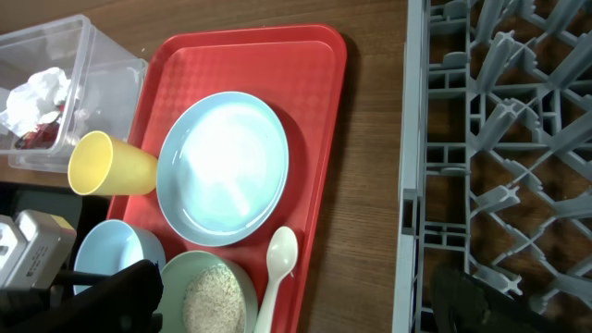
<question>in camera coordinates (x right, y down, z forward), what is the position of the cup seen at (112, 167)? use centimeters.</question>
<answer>(-20.2, 0.2, 33.3)</answer>
